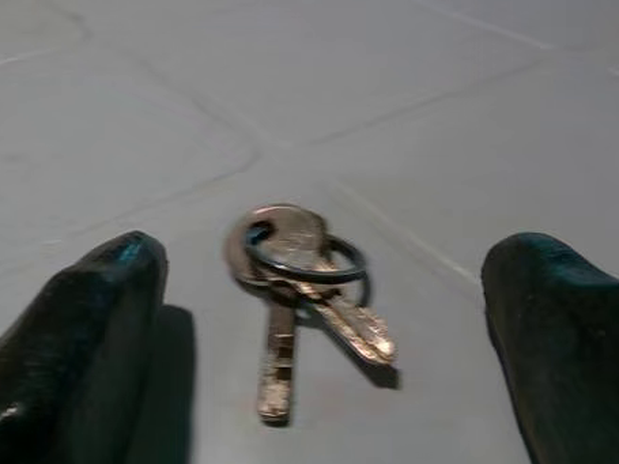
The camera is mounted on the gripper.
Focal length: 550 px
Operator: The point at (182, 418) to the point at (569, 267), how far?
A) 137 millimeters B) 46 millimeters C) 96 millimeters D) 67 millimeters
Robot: D
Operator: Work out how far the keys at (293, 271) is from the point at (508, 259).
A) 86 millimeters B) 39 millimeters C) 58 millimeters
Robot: B
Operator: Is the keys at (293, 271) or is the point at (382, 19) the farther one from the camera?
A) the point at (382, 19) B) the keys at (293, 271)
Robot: A
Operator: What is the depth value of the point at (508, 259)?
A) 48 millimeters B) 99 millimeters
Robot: B
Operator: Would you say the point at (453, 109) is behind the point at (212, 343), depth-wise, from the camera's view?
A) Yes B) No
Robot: A
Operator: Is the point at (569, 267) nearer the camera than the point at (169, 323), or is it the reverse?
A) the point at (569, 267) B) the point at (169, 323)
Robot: A
